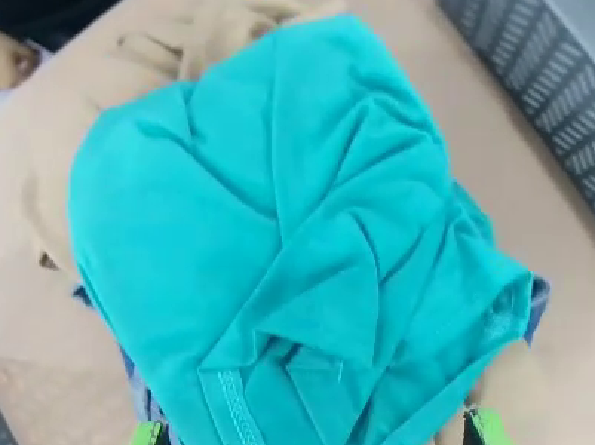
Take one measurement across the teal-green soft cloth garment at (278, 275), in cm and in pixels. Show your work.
True size ≈ 15.9 cm
Edges: (136, 364), (449, 169)
Size in pixels = √((449 − 136)² + (364 − 169)²) = 369 px
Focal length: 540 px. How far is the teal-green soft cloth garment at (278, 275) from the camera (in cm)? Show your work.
Distance from the camera = focal length × true size ÷ size in pixels = 540 × 15.9 ÷ 369 = 23.3 cm
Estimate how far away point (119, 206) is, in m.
0.214
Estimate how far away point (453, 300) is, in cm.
22.2
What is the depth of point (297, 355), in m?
0.223
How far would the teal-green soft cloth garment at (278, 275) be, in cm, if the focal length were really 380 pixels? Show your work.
Distance from the camera = focal length × true size ÷ size in pixels = 380 × 15.9 ÷ 369 = 16.4 cm
